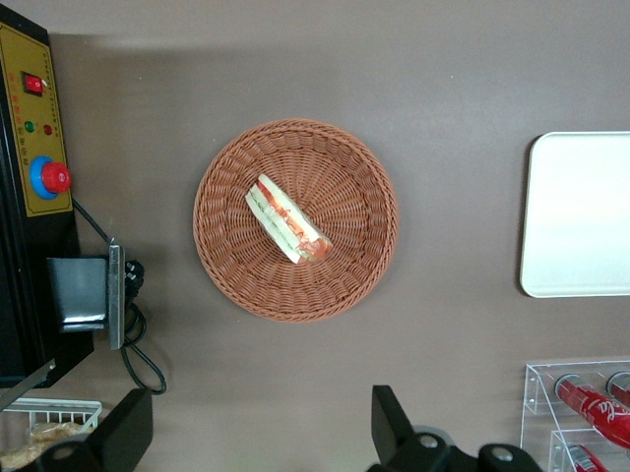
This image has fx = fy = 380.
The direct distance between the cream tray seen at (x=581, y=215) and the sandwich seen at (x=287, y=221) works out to 47.7 cm.
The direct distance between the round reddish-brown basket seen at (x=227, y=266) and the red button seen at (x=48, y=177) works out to 26.8 cm.
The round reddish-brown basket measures 29.8 cm across.
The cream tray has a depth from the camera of 61.7 cm.
